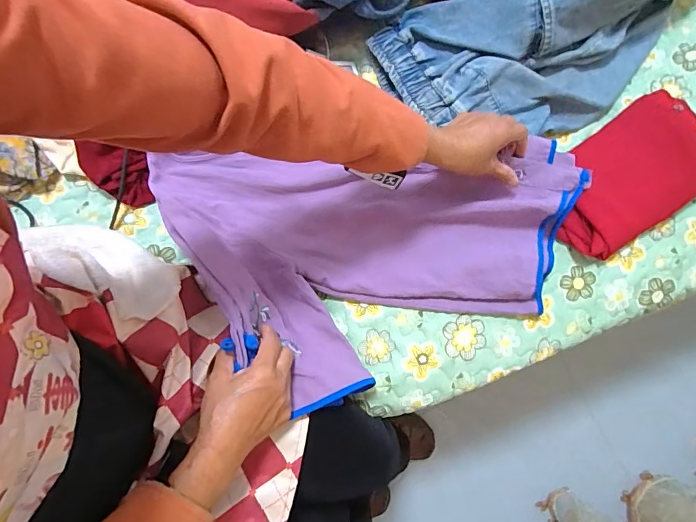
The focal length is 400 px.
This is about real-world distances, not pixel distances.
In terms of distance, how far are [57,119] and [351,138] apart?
0.208 meters

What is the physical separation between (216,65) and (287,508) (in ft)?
1.323

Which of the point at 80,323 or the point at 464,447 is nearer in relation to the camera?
the point at 80,323

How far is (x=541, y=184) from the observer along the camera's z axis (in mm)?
500

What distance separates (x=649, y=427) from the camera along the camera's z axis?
90.1 cm

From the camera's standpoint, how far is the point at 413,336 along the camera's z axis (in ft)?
1.652

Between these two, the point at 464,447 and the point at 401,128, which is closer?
the point at 401,128

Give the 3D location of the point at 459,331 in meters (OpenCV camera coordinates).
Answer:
(0.141, 0.088, 0.501)

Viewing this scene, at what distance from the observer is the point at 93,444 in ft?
1.183

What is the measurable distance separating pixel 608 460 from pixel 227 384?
3.004 feet

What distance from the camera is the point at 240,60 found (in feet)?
0.900

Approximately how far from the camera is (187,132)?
0.279m

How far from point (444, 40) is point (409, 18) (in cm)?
5.8

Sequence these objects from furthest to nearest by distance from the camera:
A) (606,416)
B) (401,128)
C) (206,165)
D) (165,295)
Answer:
1. (606,416)
2. (206,165)
3. (165,295)
4. (401,128)

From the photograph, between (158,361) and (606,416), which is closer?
(158,361)

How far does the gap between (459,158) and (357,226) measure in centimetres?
15.7

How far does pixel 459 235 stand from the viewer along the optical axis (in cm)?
50.3

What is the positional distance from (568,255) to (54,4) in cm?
54.9

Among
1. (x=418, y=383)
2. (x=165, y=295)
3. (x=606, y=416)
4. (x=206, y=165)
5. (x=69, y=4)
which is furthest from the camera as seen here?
(x=606, y=416)

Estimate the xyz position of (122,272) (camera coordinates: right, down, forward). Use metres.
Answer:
(-0.236, 0.012, 0.431)

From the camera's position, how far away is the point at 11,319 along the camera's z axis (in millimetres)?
209

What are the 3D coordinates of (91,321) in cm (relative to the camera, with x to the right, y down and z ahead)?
(-23.7, 5.6, 38.3)

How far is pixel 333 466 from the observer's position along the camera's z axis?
45.6cm
